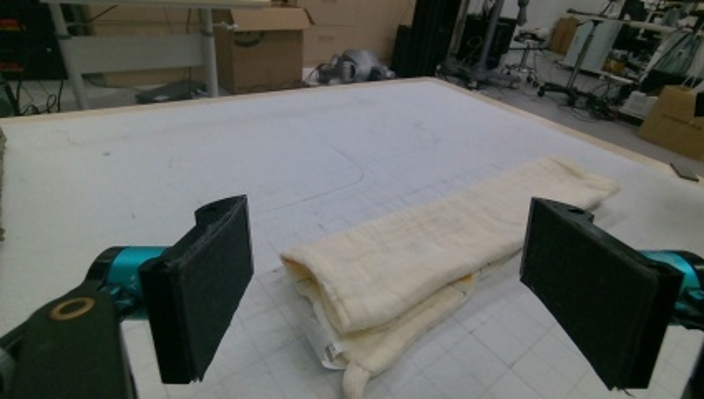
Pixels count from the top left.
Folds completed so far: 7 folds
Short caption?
Folded cloth between gripper jaws
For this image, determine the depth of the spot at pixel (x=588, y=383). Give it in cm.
18 cm
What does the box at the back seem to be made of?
It seems to be made of brown cardboard.
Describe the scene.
A folded cream cloth lies on a large white work surface marked with faint grid lines. Two black gripper jaws with teal parts reach in from the left and right. Behind the surface is a cluttered room with cardboard boxes, cables and other equipment.
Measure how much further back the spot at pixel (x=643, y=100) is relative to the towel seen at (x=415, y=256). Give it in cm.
255 cm
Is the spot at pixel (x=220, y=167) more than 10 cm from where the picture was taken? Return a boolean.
true
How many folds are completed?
7 folds have been completed so far.
